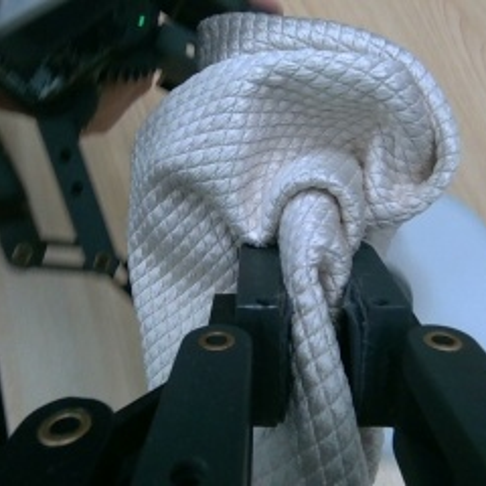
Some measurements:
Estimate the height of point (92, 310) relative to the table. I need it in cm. ~1.7 centimeters
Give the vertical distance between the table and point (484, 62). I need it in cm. ~0.0 centimeters
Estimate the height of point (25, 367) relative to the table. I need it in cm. ~1.8 centimeters
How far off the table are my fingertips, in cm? ~14.0 centimeters
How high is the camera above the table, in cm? ~24.6 centimeters
